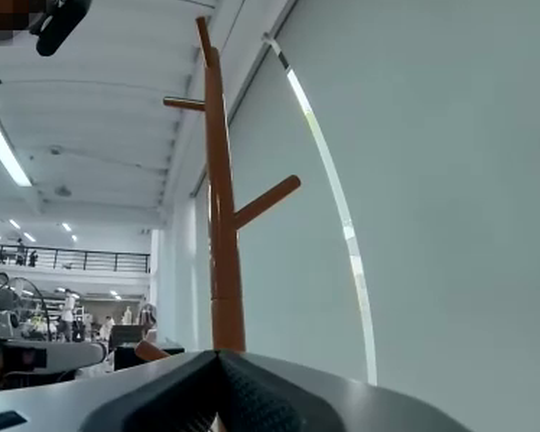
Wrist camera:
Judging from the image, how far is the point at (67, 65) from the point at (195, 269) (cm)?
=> 209 cm
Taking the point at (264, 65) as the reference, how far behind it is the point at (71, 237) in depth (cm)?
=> 114 cm
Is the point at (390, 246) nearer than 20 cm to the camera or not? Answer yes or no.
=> No
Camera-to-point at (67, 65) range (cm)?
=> 102 cm
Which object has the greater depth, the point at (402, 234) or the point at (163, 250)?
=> The point at (163, 250)
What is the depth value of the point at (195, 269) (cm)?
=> 202 cm
